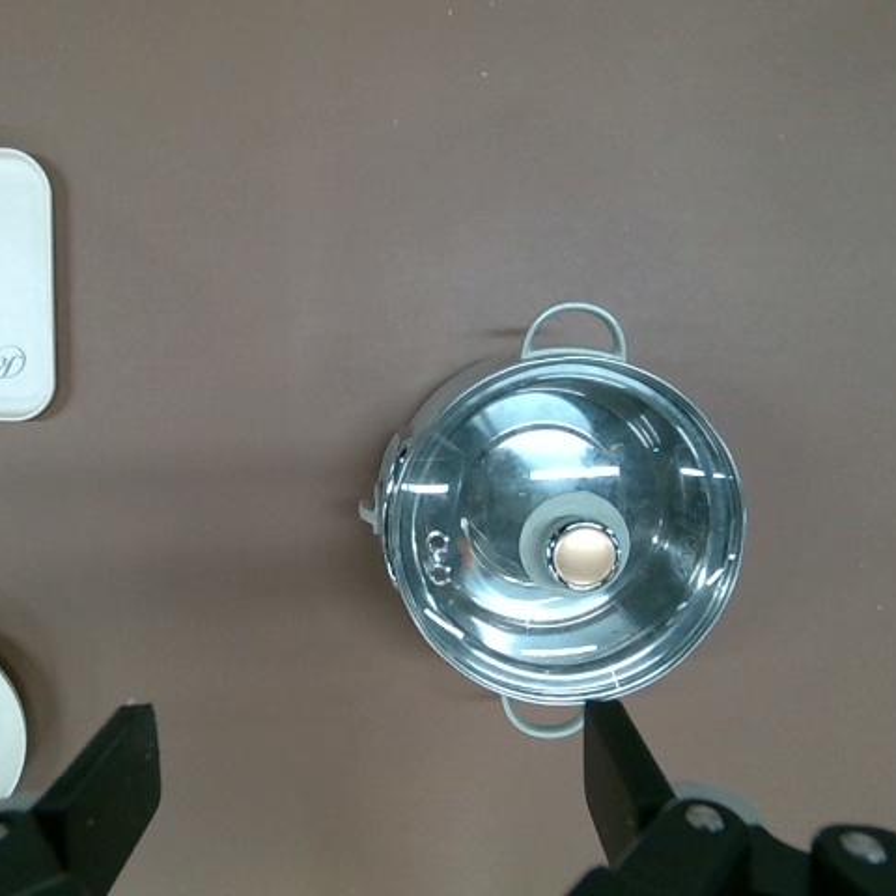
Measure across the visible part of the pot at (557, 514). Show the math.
Real size ≈ 24.0 cm
Edges: (432, 643), (691, 404)
Size in pixels = √((691 − 432)² + (643 − 404)²) = 352 px
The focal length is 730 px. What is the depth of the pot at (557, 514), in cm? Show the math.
Depth = focal length × real size ÷ size in pixels = 730 × 24.0 ÷ 352 = 49.8 cm
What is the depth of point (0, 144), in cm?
58.5
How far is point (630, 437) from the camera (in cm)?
55.0
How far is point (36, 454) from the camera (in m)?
0.614
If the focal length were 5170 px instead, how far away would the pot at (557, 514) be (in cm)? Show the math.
Depth = focal length × real size ÷ size in pixels = 5170 × 24.0 ÷ 352 = 352.5 cm
